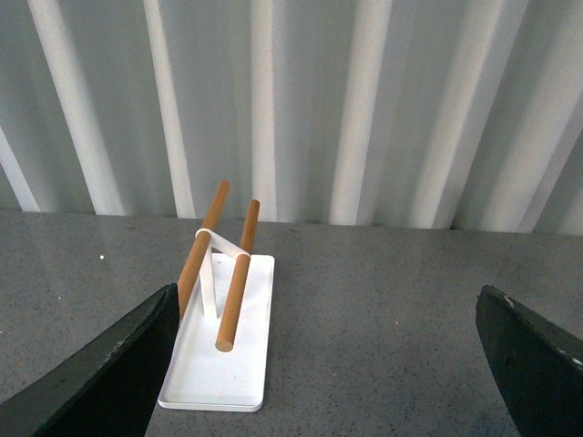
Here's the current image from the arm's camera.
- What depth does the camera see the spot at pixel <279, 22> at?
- roughly 19.1 in
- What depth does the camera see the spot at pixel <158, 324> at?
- roughly 3.4 in
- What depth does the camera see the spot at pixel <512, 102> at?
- roughly 23.2 in
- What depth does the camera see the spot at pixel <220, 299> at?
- roughly 19.5 in
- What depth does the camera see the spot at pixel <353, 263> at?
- roughly 23.1 in
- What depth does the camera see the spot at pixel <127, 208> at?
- roughly 27.0 in
